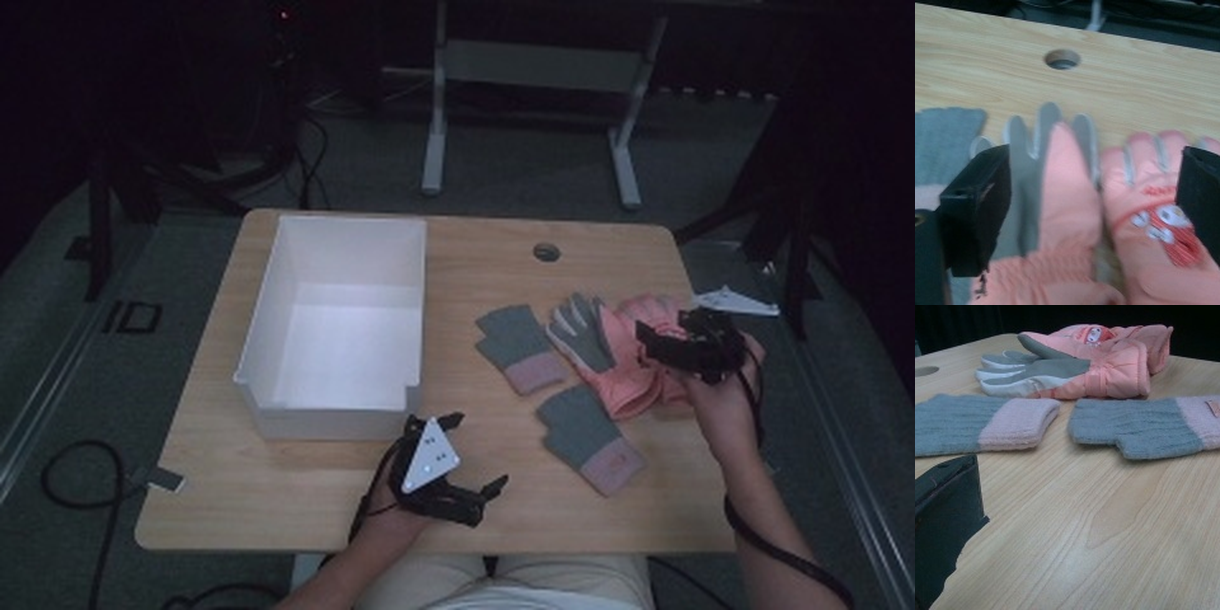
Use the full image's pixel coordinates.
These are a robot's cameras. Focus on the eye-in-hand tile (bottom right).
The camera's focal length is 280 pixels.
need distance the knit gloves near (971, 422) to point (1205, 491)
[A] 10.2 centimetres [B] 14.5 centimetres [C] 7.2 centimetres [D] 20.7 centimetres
[D]
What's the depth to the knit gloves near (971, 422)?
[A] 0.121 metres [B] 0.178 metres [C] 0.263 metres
[C]
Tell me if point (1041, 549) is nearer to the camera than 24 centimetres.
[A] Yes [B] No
[A]
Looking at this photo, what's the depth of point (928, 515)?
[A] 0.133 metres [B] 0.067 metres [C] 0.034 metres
[B]
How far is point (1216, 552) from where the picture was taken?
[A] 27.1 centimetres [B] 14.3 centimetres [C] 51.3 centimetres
[B]
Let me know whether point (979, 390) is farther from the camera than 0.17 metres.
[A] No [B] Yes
[B]
